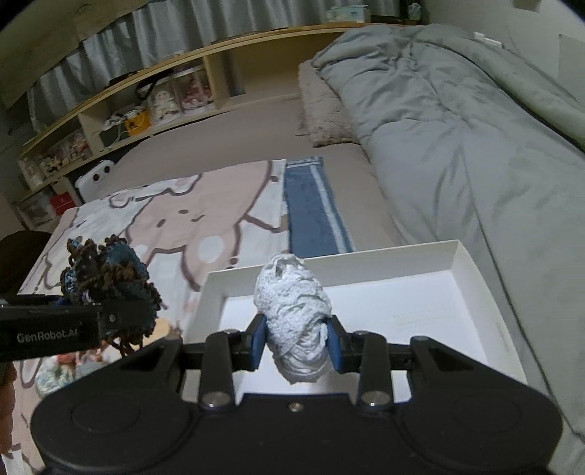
The spot at 182,220 — depth? Roughly is fine. -> 0.50 m.
what depth is the spot at 316,28 at
Roughly is fine. -> 0.76 m.
Which one is farther, camera-wise: the empty white cardboard box at 468,270 or the spot at 97,96? -> The spot at 97,96.
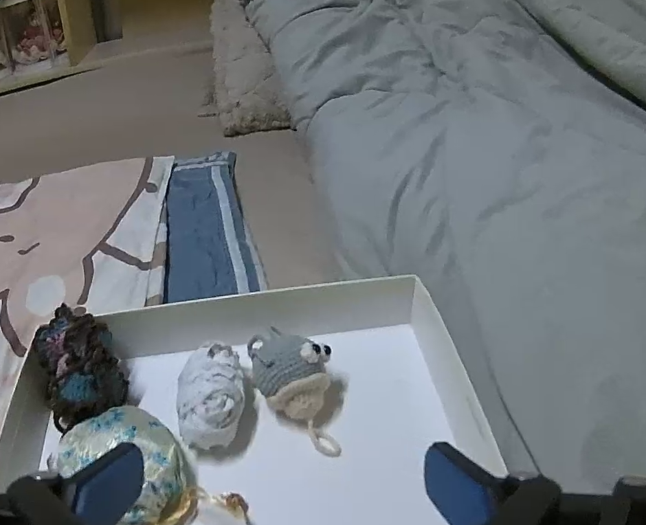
The floral brocade pouch at 168,465 — depth? Roughly is fine. -> 0.29 m.
what depth is the grey crochet toy at 288,372 at
Roughly is fine. -> 0.33 m.
Which one is farther, camera-wise: the shallow white box at 443,341 or the spot at 410,7? -> The spot at 410,7.
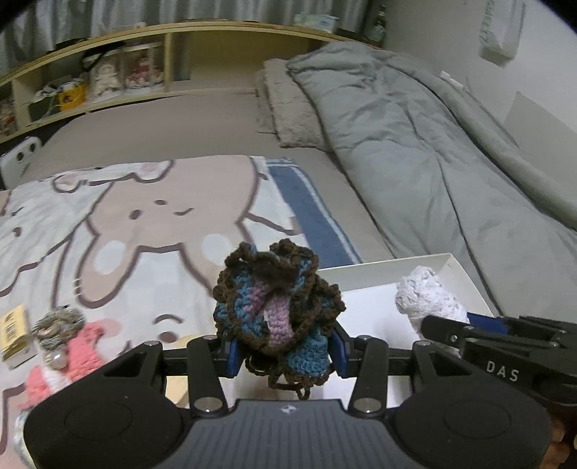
The cartoon-print blanket at 144,217 — depth? Roughly is fine. -> 0.40 m.
what depth is the spot at 463,380 at
Roughly is fine. -> 0.06 m.
Which one is farther, camera-wise: the spot at 62,278 or the spot at 159,182? -> The spot at 159,182.
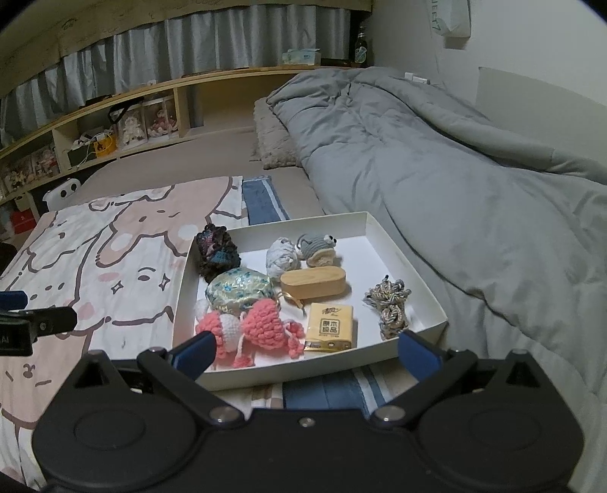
The blue floral pouch at 239,290 — depth? Roughly is fine. -> 0.37 m.
what depth is the yellow tissue pack at 330,328 at
Roughly is fine. -> 0.32 m.
Which one is farther, camera-wise: the pink crocheted toy at 250,328 or the spot at 341,101? -> The spot at 341,101.
